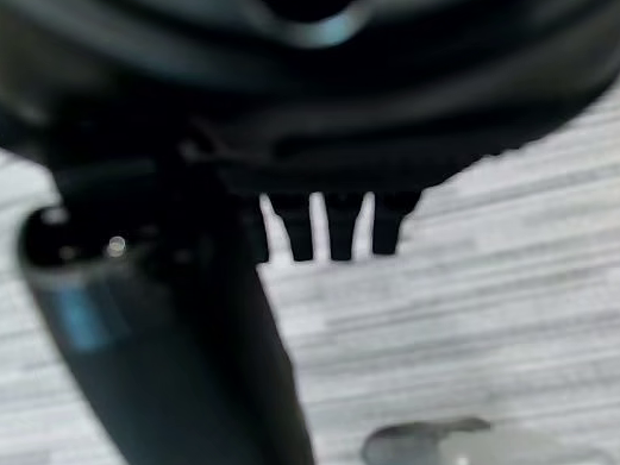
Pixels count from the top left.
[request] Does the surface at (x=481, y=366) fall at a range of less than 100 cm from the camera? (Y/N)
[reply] Y
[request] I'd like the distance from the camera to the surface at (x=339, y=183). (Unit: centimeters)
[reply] 7.6 cm
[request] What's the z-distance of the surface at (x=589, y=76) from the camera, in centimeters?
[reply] 5.3 cm
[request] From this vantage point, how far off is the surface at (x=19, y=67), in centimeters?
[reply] 5.3 cm
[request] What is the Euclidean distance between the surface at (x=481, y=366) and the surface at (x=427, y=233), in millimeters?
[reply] 246 mm
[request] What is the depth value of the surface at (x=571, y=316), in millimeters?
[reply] 546 mm
